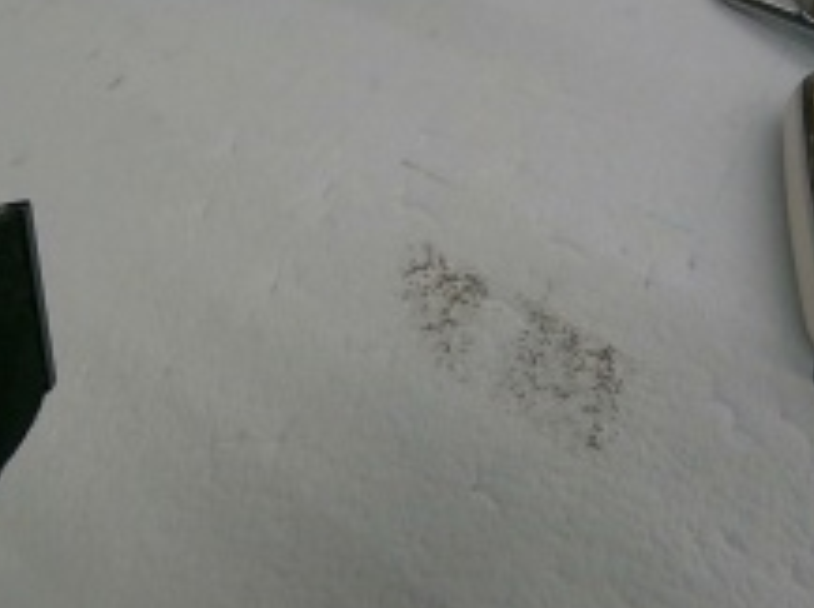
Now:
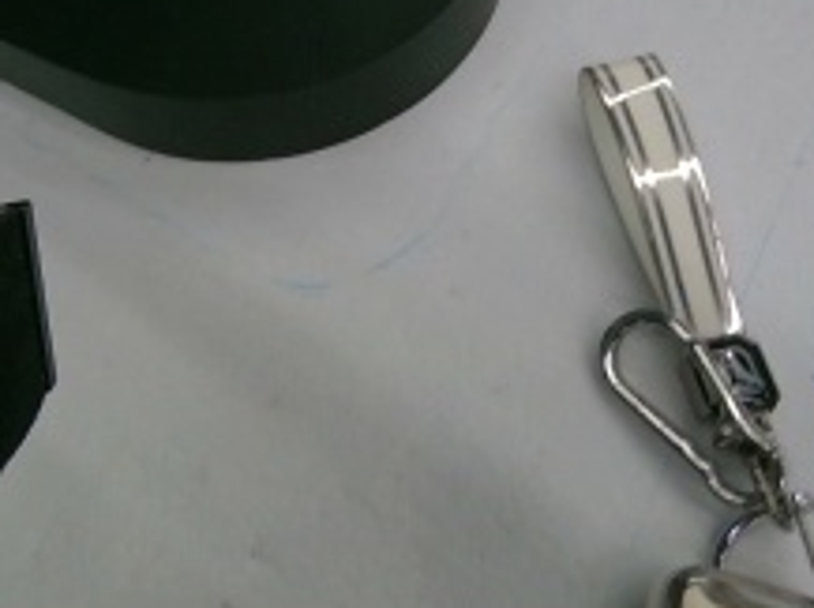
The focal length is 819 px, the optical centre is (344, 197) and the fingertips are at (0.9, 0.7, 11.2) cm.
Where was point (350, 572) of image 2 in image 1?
[513, 134]
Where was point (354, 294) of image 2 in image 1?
out of view
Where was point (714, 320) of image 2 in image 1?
out of view
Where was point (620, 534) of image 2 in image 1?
[752, 93]
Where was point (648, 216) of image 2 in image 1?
out of view
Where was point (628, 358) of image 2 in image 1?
out of view
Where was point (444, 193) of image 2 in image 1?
out of view
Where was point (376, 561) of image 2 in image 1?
[535, 126]
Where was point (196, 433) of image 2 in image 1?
[366, 59]
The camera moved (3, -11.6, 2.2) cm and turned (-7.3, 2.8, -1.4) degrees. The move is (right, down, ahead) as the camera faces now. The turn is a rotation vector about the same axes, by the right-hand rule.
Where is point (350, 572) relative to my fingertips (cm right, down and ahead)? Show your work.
Match in image 1: (513, 134)
Lens distortion: small
Without the rotation = (513, 134) rotated by (7.3, -2.8, 1.4) degrees = (477, 32)
Parallax in y = 32 - 572 = -540 px
Pixels from centre = 32 - 197 = -165 px
Depth = (focal length * move down - pixels from centre * move ahead) / parallax = (819 * (-11.6) - (-165) * 2.2) / (-540) = (-9500.4 - (-363)) / (-540) = -9137.4 / (-540) = 16.9 cm
Right of the camera = (x - centre x) * depth / focal length = (350 - 344) * 16.9 / 819 = 0.1 cm
Down from the camera = (y - centre y) * depth / focal length = (572 - 197) * 16.9 / 819 = 7.7 cm
Offset = (right, down, depth) - fingertips = (0.1, 7.7, 16.9) - (0.9, 0.7, 11.2) = (-0.8, 7.0, 5.7) cm
Is that point where the fingertips would close? no
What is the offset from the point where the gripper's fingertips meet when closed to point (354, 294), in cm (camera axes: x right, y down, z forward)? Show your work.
Match in image 1: out of view, so can't triangulate
Estimated depth ≈ 19.8 cm
Right of the camera = (x - centre x) * depth / focal length = (354 - 344) * 19.8 / 819 = 0.2 cm
Down from the camera = (y - centre y) * depth / focal length = (294 - 197) * 19.8 / 819 = 2.3 cm
Offset = (right, down, depth) - fingertips = (0.2, 2.3, 19.8) - (0.9, 0.7, 11.2) = (-0.7, 1.6, 8.6) cm
Is that point where the fingertips would close? no
